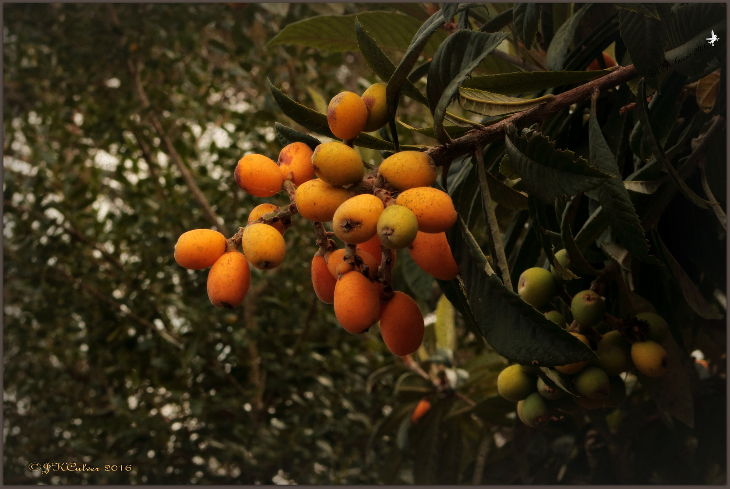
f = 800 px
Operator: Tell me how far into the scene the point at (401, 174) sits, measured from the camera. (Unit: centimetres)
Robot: 53.0 centimetres, roughly.
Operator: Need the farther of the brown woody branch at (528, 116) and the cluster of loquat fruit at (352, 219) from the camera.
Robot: The brown woody branch, it's more distant.
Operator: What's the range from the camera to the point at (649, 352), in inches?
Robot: That's 27.5 inches.
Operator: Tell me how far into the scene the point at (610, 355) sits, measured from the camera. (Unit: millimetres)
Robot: The point at (610, 355) sits about 718 millimetres away.
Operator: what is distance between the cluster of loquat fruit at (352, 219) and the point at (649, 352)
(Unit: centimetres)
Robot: Somewhere around 34.4 centimetres.
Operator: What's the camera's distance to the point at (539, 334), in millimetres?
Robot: About 526 millimetres from the camera.
